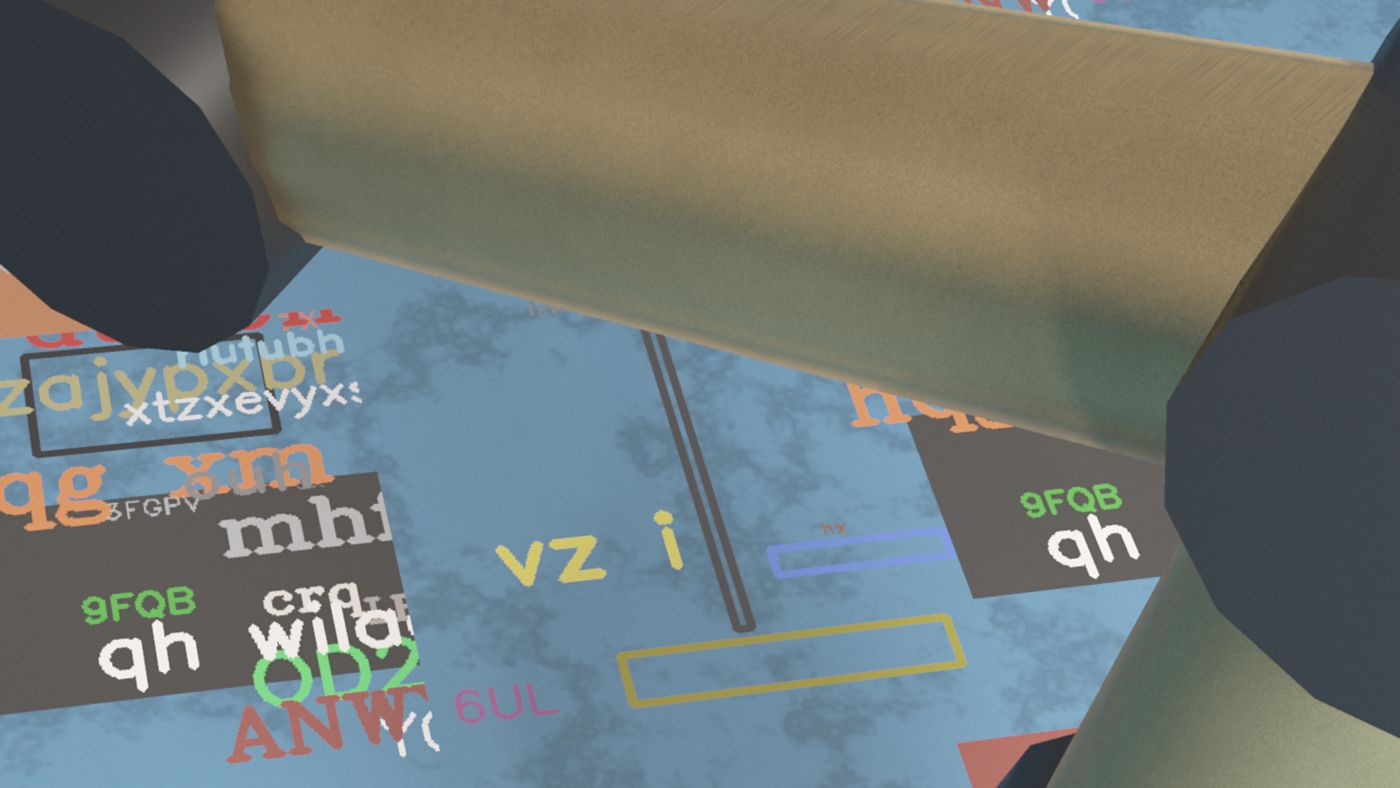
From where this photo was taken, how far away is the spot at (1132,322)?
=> 529 millimeters
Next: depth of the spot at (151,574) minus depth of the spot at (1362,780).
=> 398 millimeters
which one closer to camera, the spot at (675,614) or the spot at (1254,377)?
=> the spot at (1254,377)
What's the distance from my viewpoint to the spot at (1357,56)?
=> 1182 millimeters
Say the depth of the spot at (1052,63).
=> 556 millimeters
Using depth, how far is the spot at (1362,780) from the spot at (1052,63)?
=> 137 millimeters
